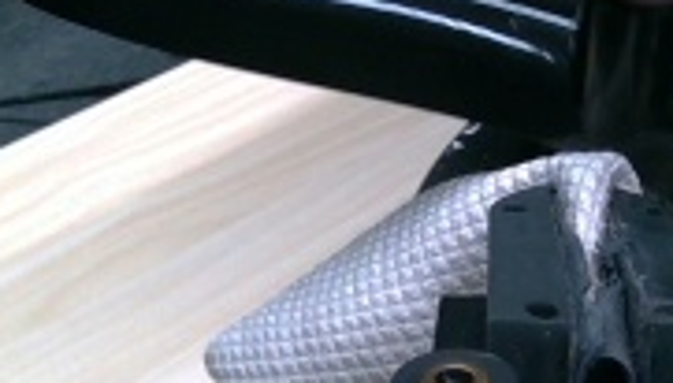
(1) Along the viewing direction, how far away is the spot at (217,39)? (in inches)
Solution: The camera is 5.4 in from the spot at (217,39).
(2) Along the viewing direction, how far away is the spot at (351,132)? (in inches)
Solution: The camera is 16.3 in from the spot at (351,132).
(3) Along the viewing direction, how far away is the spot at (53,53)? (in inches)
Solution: The camera is 60.7 in from the spot at (53,53).
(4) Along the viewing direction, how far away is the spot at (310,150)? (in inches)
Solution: The camera is 16.2 in from the spot at (310,150).
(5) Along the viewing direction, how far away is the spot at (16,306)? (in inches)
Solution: The camera is 15.1 in from the spot at (16,306).
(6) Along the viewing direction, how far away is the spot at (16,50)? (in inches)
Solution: The camera is 61.7 in from the spot at (16,50).
